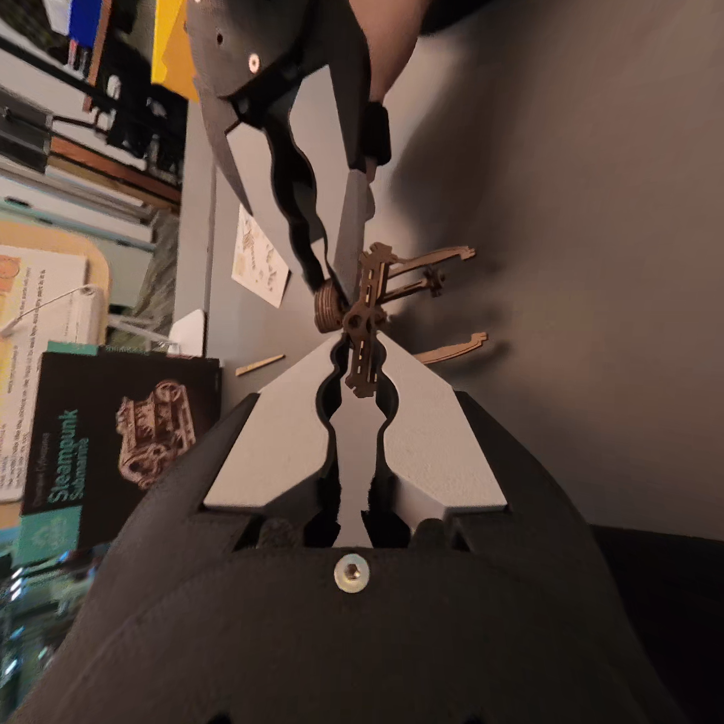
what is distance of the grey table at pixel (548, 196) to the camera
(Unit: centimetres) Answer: Estimated at 16.1 cm.
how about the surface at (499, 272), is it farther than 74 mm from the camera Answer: yes
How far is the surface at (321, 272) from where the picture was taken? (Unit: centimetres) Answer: That's 17.4 cm.
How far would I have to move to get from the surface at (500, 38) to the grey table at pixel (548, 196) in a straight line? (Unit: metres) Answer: Straight line: 0.116 m.
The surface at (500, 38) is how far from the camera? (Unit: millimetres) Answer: Depth: 188 mm.
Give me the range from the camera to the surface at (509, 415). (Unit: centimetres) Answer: That's 16.3 cm.
